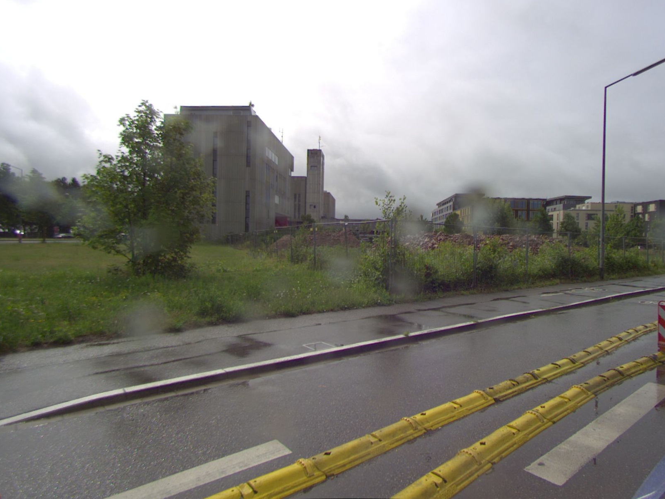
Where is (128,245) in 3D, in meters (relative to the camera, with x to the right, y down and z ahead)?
(-6.41, -0.12, 13.37)

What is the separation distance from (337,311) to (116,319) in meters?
3.91

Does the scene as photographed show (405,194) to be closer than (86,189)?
Yes

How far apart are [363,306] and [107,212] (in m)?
9.62

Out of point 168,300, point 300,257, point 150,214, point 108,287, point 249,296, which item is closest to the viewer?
point 168,300

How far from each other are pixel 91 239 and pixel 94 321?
6.18 meters

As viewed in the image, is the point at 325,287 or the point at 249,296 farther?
the point at 325,287

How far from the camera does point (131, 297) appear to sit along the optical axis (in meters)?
9.00

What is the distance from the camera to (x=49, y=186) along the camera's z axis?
198 feet

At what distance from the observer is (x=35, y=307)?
21.9 ft

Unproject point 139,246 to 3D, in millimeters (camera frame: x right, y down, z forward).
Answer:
(-5513, -90, 12096)

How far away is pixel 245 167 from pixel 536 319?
73.9m

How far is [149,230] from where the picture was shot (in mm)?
11978

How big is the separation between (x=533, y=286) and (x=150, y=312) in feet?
38.8

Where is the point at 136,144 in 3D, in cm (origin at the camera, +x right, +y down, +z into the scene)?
(-563, -292, 1218)

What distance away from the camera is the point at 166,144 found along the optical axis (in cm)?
1286

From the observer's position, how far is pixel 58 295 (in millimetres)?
8276

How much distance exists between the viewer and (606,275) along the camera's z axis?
1804cm

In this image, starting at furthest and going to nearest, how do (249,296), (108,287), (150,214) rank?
(150,214), (108,287), (249,296)

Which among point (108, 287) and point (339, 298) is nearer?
point (339, 298)

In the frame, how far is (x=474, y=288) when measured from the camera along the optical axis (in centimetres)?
1222

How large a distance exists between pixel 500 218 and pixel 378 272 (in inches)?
2337

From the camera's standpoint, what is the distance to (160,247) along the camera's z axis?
13.6 meters
